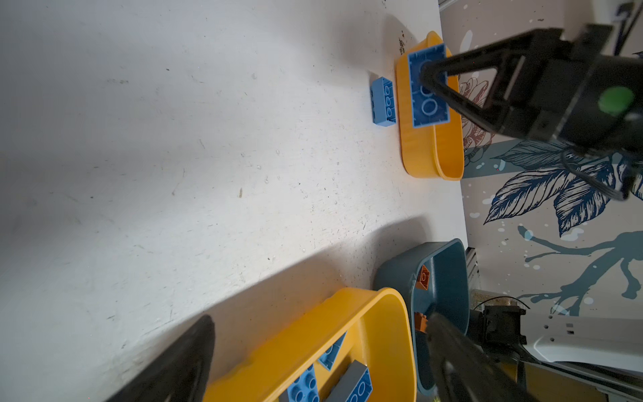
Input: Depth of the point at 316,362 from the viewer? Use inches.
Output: It's about 10 inches away.
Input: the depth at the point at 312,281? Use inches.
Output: 10 inches, roughly.
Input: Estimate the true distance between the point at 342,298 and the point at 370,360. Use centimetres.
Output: I'd say 12 centimetres.
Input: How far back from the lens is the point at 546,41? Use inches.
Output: I'd estimate 6 inches.
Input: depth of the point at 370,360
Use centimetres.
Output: I'd say 30 centimetres.
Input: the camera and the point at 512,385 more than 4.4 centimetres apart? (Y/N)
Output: Y
